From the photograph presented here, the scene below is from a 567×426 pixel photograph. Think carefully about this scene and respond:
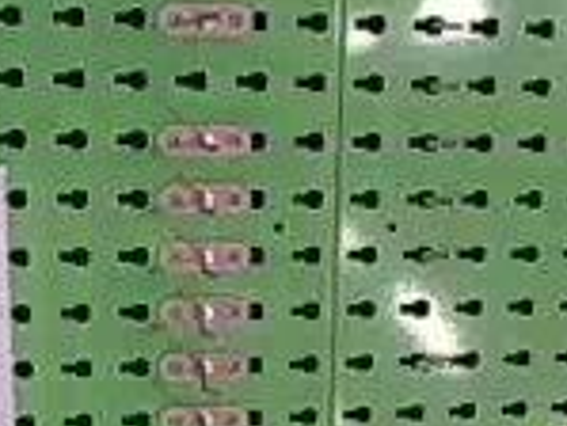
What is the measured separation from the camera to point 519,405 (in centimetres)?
78.2

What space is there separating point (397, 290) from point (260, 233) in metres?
0.13

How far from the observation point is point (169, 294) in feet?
2.33

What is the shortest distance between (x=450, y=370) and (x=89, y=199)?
35.7 centimetres

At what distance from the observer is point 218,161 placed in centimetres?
69.5

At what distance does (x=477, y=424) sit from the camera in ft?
2.51

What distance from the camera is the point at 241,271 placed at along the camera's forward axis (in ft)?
2.34

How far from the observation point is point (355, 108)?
2.294 feet

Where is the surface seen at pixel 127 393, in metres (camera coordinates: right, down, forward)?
(-0.137, 0.159, 0.723)

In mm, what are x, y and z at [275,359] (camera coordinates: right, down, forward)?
(-7, 130, 731)

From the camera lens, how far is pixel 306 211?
709mm

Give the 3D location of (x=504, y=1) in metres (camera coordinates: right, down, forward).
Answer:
(0.188, -0.180, 0.696)

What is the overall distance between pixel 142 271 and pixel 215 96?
0.16 metres

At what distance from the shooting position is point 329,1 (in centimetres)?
68.1

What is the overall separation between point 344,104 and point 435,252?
16.0 centimetres

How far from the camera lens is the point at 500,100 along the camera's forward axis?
2.332 ft
